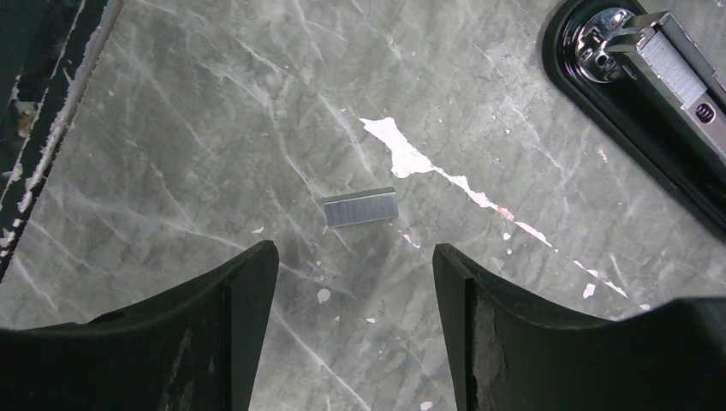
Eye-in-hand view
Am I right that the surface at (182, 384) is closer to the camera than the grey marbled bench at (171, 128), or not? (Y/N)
Y

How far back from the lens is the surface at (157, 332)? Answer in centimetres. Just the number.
6.6

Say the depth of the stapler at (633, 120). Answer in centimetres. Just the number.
16.2

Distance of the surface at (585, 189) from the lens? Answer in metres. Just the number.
0.181

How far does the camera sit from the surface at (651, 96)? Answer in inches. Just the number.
5.6

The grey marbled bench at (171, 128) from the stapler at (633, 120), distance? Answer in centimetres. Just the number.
20.1

